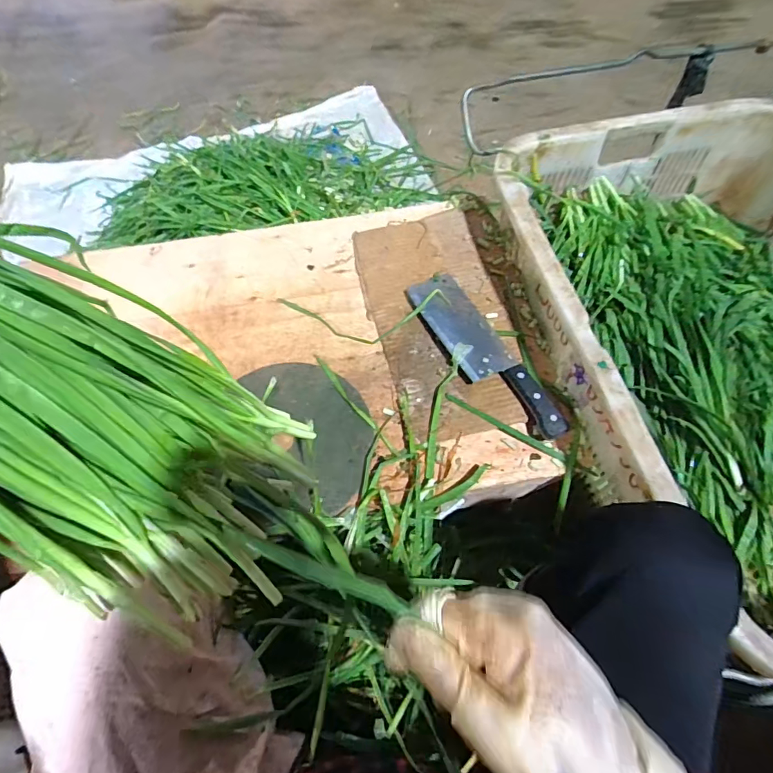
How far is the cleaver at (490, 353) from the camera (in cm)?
60.0
